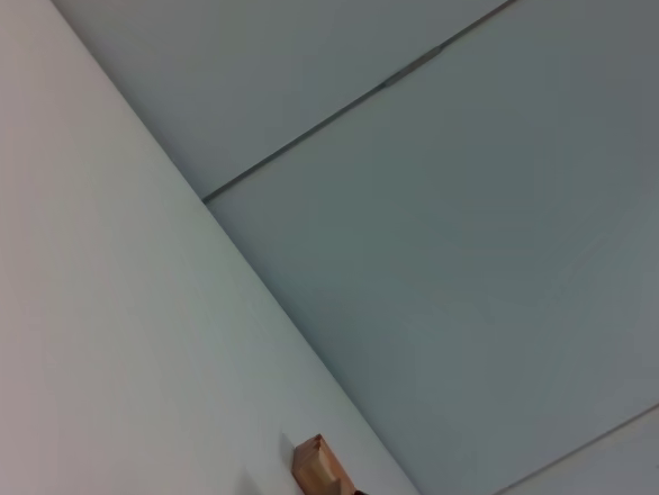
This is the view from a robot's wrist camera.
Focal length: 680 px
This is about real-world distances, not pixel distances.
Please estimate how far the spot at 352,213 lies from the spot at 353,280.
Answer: 2in
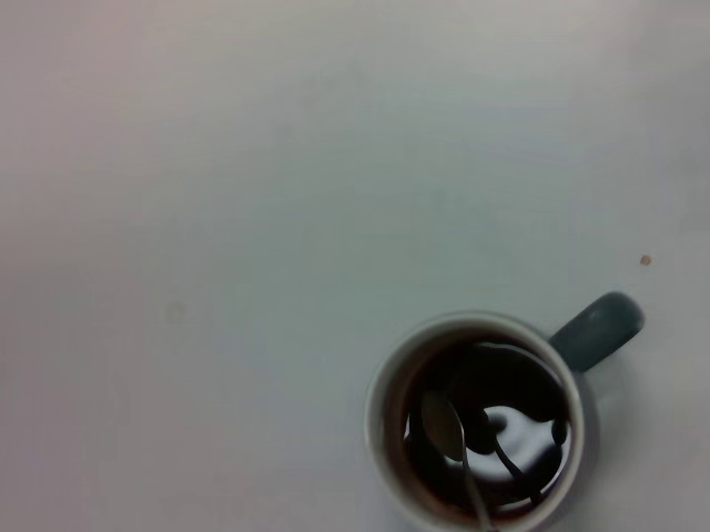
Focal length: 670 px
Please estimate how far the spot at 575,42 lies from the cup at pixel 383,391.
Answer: 8in
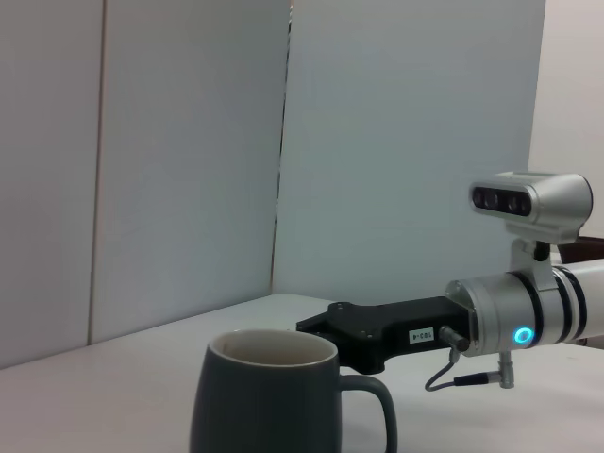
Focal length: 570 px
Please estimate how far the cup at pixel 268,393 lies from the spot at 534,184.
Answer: 9in
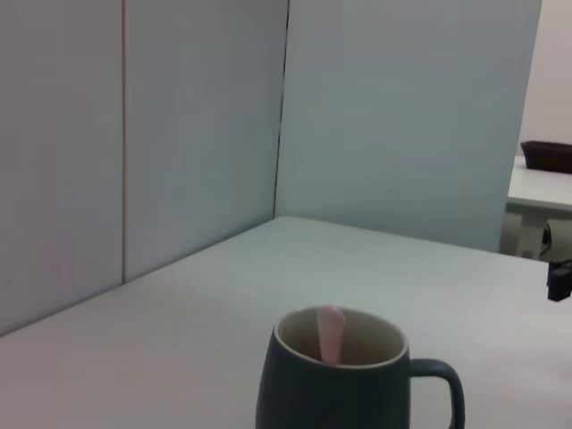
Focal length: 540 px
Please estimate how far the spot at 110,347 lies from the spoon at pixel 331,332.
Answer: 8in
